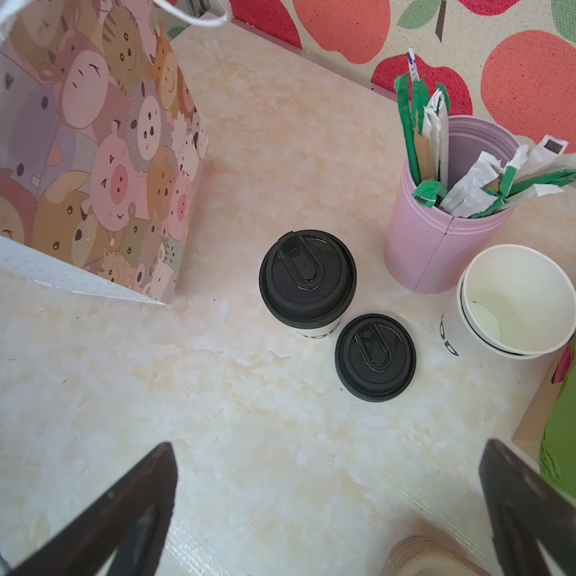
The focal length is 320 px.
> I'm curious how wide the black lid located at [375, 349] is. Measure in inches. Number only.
3.5
